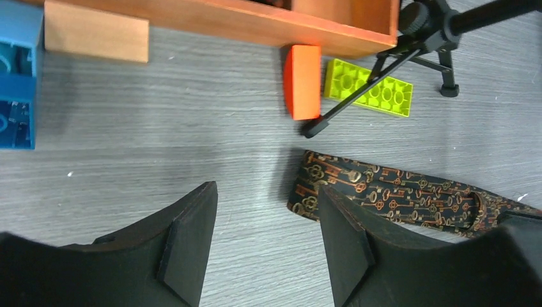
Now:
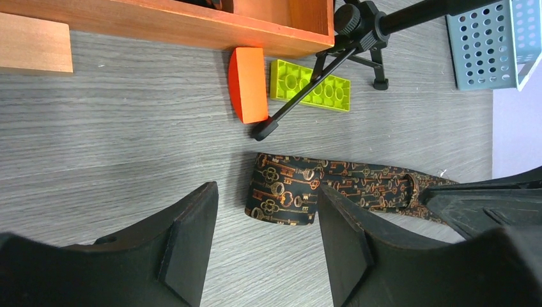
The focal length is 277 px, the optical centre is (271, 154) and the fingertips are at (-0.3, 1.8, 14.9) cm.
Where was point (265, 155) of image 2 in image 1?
[312, 152]
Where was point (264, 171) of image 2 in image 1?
[309, 167]
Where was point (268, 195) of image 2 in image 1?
[311, 192]
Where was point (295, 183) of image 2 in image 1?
[340, 183]
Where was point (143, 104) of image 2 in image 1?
[203, 94]
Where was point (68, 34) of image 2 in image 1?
[147, 30]
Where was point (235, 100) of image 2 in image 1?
[288, 97]
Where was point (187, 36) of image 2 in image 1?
[247, 33]
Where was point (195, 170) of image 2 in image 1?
[244, 160]
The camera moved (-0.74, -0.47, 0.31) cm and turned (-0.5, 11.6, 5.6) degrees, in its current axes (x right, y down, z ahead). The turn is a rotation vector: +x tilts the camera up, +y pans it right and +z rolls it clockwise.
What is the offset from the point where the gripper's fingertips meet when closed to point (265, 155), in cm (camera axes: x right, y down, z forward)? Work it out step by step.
Same point in image 1: (312, 152)
Lens distortion: small
Corrected for the turn = (312, 152) rotated by (0.5, -11.6, -5.6) degrees = (255, 148)
Shift in x = 255 - 265 = -10 px
Pixels from centre = 255 - 271 = -16 px
Depth = (focal length * move right - pixels from centre * move ahead) / shift = (277 * (-0.74) - (-16) * 0.31) / (-10) = (-204.98 - (-4.96)) / (-10) = -200.02 / (-10) = 20.0 cm
Right of the camera = (x - centre x) * depth / focal length = (265 - 271) * 20.0 / 277 = -0.4 cm
Down from the camera = (y - centre y) * depth / focal length = (155 - 154) * 20.0 / 277 = 0.1 cm
From the fingertips = (right, down, depth) - fingertips = (-0.4, 0.1, 20.0) - (-0.3, 1.8, 14.9) = (-0.1, -1.7, 5.1) cm
Would closing now pinch that exact spot? no
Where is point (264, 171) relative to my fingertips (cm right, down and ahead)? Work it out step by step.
Same point in image 1: (309, 167)
Lens distortion: small
Corrected for the turn = (309, 167) rotated by (0.5, -11.6, -5.6) degrees = (254, 163)
Shift in x = 254 - 264 = -10 px
Pixels from centre = 254 - 271 = -17 px
Depth = (focal length * move right - pixels from centre * move ahead) / shift = (277 * (-0.74) - (-17) * 0.31) / (-10) = (-204.98 - (-5.27)) / (-10) = -199.71 / (-10) = 20.0 cm
Right of the camera = (x - centre x) * depth / focal length = (264 - 271) * 20.0 / 277 = -0.5 cm
Down from the camera = (y - centre y) * depth / focal length = (171 - 154) * 20.0 / 277 = 1.2 cm
From the fingertips = (right, down, depth) - fingertips = (-0.5, 1.2, 20.0) - (-0.3, 1.8, 14.9) = (-0.2, -0.6, 5.1) cm
Would closing now pinch that exact spot? no
